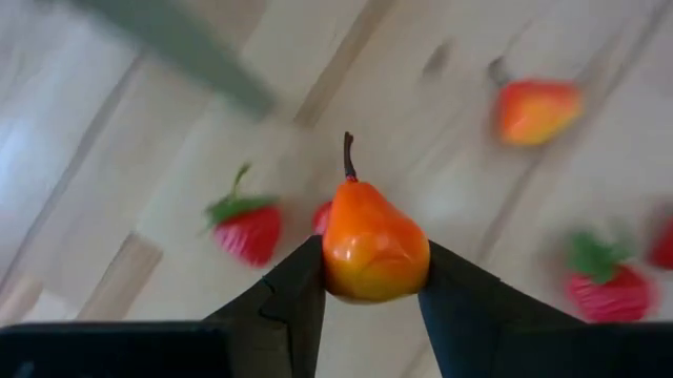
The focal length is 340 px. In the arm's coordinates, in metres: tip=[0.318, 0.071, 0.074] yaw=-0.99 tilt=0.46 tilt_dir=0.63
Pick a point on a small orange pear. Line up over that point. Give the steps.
Small orange pear: at (374, 249)
Where the gripper would land: (370, 251)
Offset right in the picture ≈ 0.000 m
Offset up in the picture ≈ 0.002 m
Picture right, in the arm's axes = (cos(yaw), sin(yaw)) = (cos(-0.99), sin(-0.99)) = (0.549, -0.836)
Picture up, in the arm's axes = (-sin(yaw), cos(yaw)) = (0.836, 0.549)
Move = offset right * picture right + offset up * picture up = 0.000 * (0.549, -0.836) + 0.002 * (0.836, 0.549) = (0.002, 0.001) m
New position = tip + move = (0.318, 0.071) + (0.002, 0.001) = (0.320, 0.072) m
Distance to move = sqrt(0.002^2 + 0.001^2) = 0.002 m
Lined up before moving (within 0.02 m)? 0.002 < 0.02, so yes
